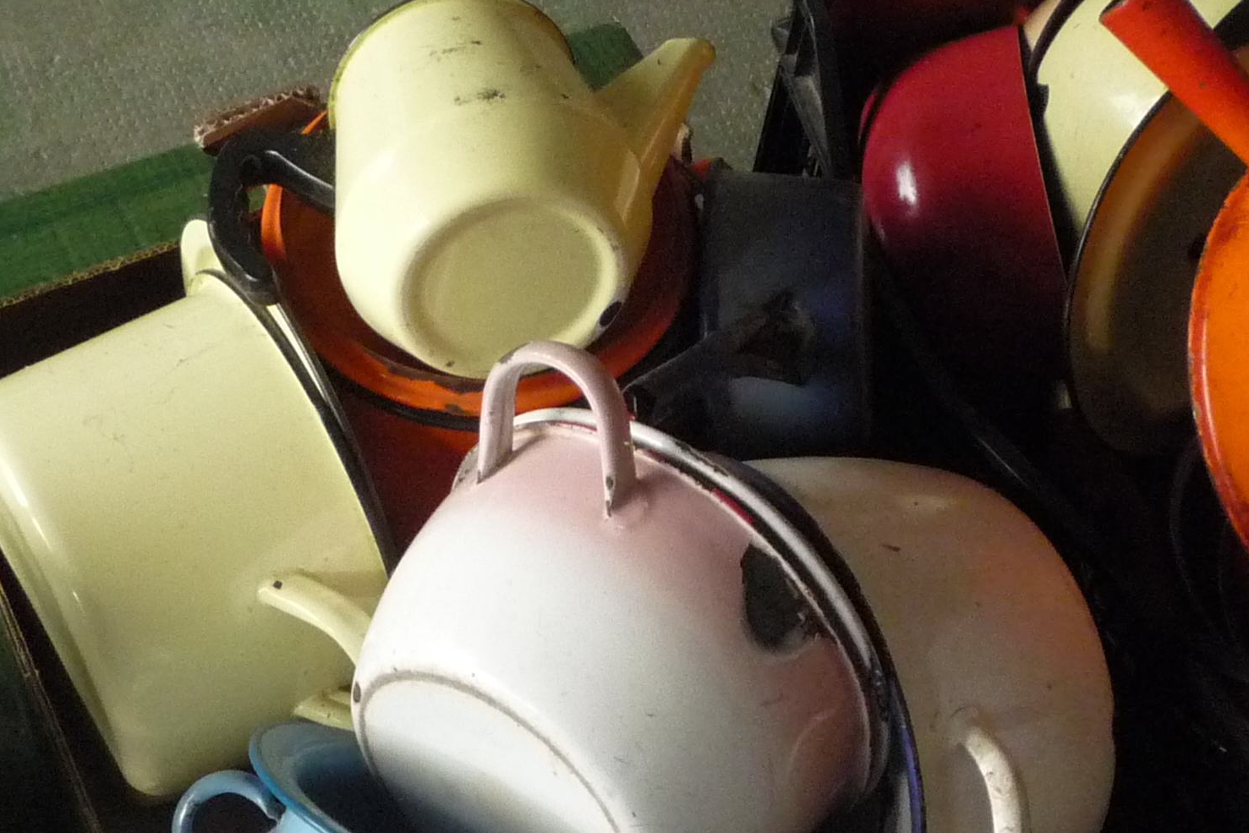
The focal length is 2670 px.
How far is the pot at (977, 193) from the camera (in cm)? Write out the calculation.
Edge pixels: (944, 43), (1012, 408)
Actual size ≈ 18.3 cm
Size in the image = √((1012 - 944)² + (408 - 43)²) = 371 px
Depth = focal length · actual size / size in the image = 2670 · 18.3 / 371 = 131.7 cm
